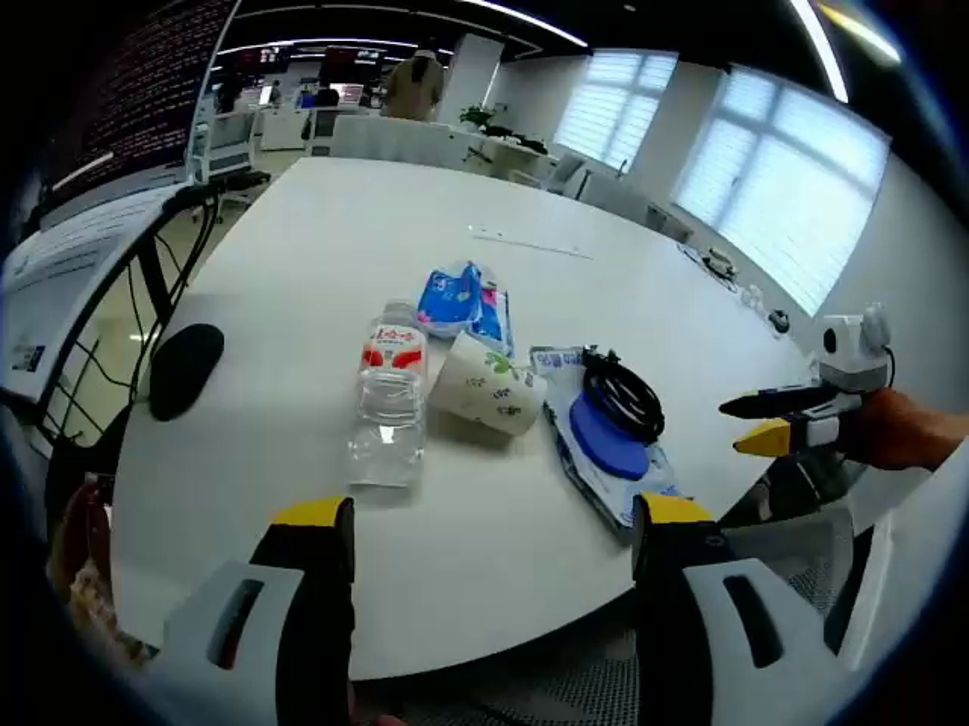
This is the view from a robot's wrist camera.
If the image were displayed upside down on a monitor, which of the blue snack packet seen at column 462, row 301 or the flat blue wipes pack seen at column 598, row 439 would a viewer see further down the screen? -> The blue snack packet.
At a constant speed, which of the tipped paper cup seen at column 486, row 384 or the blue snack packet seen at column 462, row 301 would the camera reach sooner if heading straight for it? -> The tipped paper cup.
Flicking between left and right images of a stereo camera here, which would appear to jump less: the tipped paper cup seen at column 486, row 384 or the blue snack packet seen at column 462, row 301? -> The blue snack packet.
